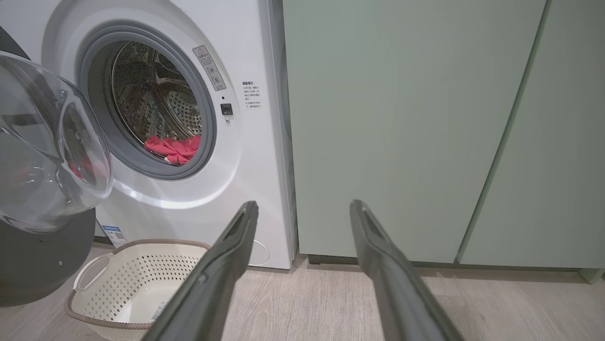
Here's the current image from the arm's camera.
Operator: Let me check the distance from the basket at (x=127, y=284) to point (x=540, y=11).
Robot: about 110.6 centimeters
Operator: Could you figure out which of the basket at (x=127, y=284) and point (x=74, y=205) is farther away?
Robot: the basket at (x=127, y=284)
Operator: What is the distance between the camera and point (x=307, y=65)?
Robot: about 43.0 centimeters
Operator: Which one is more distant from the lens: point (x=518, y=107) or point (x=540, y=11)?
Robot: point (x=518, y=107)
